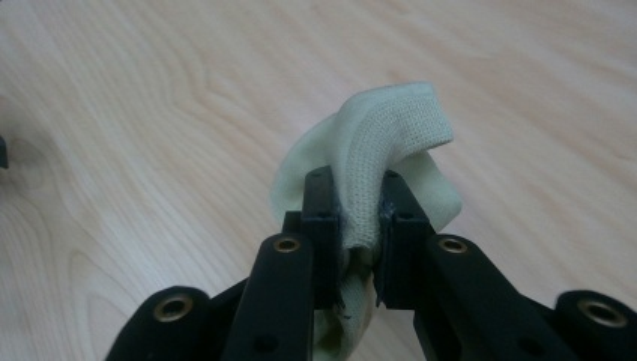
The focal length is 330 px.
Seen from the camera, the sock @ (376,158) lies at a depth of 94 mm.
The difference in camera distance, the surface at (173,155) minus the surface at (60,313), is 40 mm.
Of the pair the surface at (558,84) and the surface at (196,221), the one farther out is the surface at (558,84).
